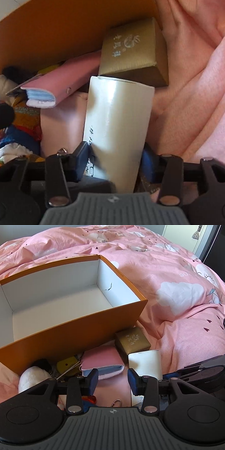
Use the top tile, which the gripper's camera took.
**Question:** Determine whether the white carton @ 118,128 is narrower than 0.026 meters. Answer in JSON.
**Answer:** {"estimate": false}

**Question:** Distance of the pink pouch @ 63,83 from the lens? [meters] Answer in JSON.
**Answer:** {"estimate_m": 0.172}

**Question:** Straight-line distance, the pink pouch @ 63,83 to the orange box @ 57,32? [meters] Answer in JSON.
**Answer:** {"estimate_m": 0.073}

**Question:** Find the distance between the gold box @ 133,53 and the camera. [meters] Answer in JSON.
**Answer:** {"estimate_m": 0.168}

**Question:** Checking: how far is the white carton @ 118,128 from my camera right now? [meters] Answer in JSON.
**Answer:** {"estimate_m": 0.112}

